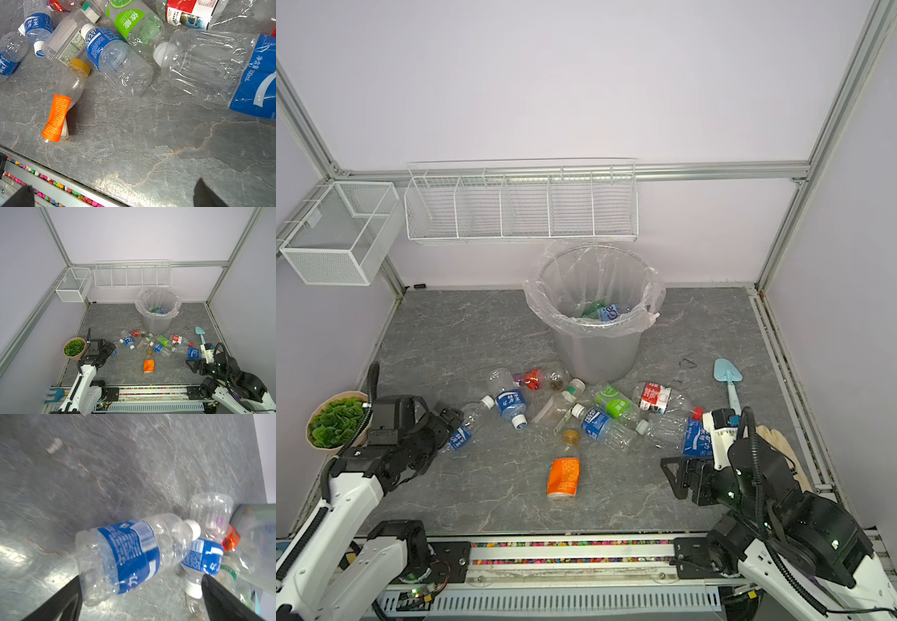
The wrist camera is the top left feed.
Which way must you shift to be aligned with the large blue-label bottle located at <263, 78>: left or right? right
What's the remaining forward stroke to the large blue-label bottle located at <263, 78>? In mm, please. Number only. 118
vertical offset of the large blue-label bottle located at <263, 78> from the tool axis in the end effector's frame? In mm, please. Number only. Count down as positive. -7
